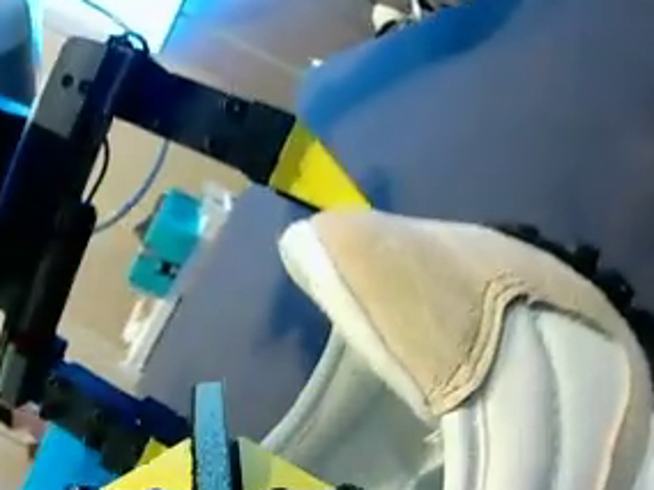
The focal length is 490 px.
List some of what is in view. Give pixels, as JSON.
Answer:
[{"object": "thin blue strip", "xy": [210, 454]}]

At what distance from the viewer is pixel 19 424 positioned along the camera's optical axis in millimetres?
1794

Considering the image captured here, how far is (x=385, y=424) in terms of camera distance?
13.4 centimetres

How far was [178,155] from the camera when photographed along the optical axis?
218.2 cm

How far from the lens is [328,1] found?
1.863 meters

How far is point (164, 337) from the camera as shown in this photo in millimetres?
934

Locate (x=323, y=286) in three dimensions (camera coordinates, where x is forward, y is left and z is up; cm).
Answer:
(8.1, 0.1, -0.7)

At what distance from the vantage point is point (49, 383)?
0.473 feet

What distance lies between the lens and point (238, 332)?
0.525 meters

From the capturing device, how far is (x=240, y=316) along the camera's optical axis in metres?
0.549

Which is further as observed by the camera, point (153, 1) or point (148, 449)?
point (153, 1)

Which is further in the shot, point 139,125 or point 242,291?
point 242,291

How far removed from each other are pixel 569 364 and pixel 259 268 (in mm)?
520

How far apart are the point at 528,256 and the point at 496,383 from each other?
0.093ft

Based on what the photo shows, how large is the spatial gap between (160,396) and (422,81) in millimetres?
596

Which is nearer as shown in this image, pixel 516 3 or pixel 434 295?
pixel 434 295

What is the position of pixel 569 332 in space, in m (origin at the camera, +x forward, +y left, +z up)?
(0.081, -0.046, -0.015)

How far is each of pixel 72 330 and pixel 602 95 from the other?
278.5cm
